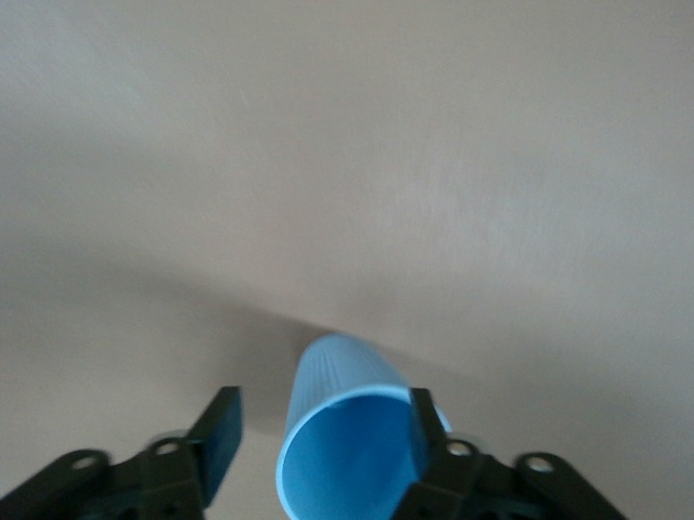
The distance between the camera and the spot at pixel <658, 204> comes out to 29 cm.
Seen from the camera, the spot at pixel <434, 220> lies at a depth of 27 cm.
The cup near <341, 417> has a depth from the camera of 27 cm.
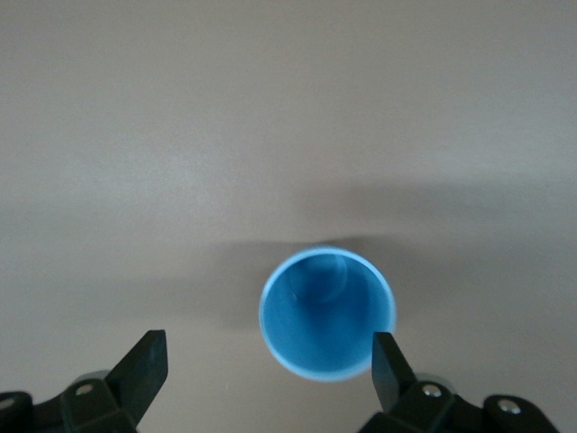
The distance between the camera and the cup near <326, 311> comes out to 29 cm.
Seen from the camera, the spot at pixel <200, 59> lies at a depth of 30 cm.
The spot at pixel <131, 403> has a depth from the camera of 12 cm.
